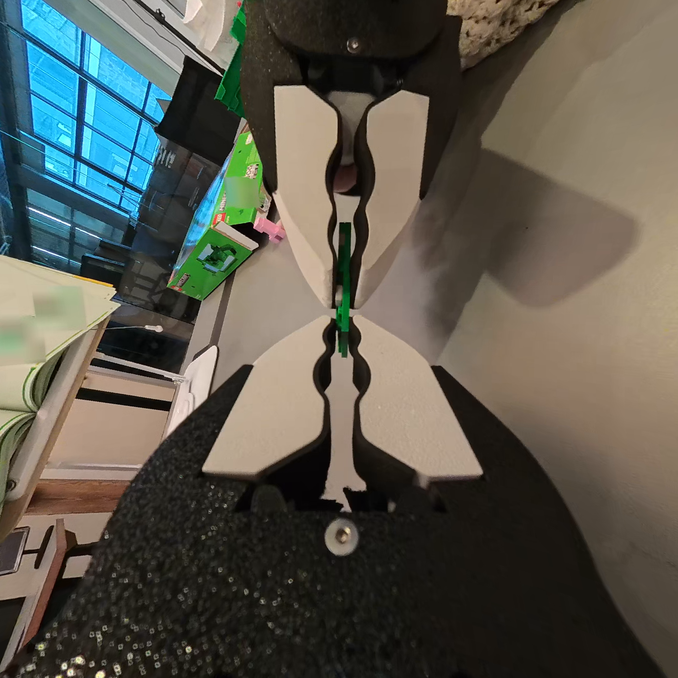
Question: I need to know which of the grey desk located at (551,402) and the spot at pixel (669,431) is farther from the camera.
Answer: My answer is the grey desk located at (551,402).

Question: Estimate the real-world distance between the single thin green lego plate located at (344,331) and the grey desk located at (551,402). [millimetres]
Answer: Close to 90 mm.

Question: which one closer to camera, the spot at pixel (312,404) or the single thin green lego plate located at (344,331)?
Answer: The spot at pixel (312,404) is nearer the lens.

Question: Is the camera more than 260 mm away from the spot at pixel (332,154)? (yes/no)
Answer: No

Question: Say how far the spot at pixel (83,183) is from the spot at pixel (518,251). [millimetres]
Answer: 5996 mm

